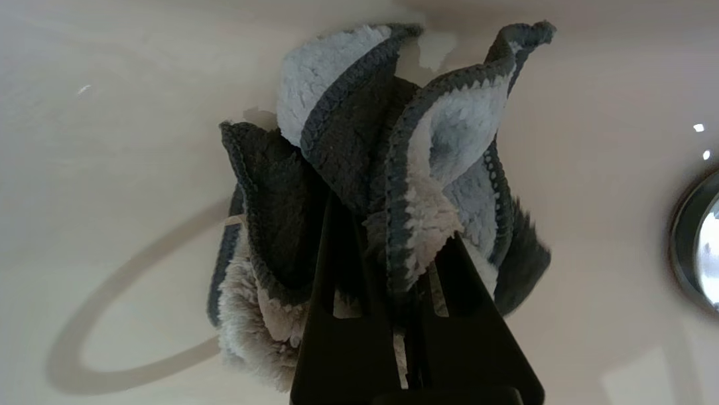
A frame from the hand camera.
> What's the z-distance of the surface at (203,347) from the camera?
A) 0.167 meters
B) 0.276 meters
A
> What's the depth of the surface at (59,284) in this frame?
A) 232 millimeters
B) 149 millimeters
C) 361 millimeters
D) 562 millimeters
B
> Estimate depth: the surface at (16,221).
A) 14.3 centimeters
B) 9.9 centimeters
A
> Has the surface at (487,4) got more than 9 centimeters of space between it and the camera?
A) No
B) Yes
B
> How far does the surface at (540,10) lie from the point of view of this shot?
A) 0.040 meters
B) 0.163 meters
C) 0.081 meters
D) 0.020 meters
B
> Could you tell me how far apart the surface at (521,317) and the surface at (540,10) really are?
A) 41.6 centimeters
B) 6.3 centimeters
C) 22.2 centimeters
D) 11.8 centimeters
D
